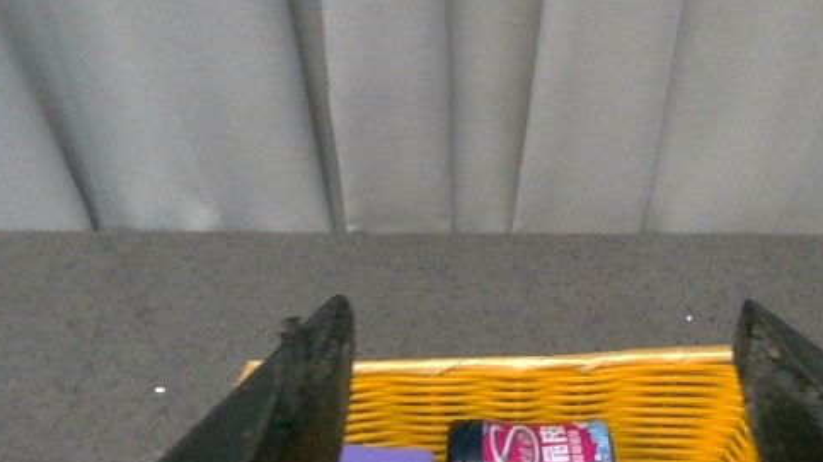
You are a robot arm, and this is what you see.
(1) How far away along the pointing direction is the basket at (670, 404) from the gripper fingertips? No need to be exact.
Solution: 17 cm.
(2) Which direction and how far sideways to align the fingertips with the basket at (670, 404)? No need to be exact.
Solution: Right: 9 cm.
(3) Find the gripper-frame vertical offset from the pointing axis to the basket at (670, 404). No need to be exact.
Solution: Down: 20 cm.
